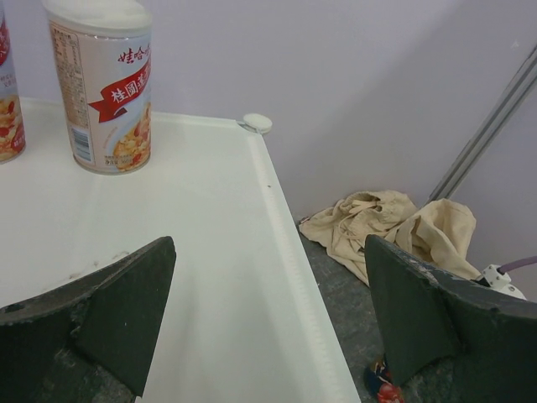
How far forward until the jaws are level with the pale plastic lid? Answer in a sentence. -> Projected onto the approach axis, the distance from the fingertips to the pale plastic lid comes to 14.8 cm.
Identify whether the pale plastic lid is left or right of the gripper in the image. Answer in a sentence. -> To reach the pale plastic lid, the hand has to go left.
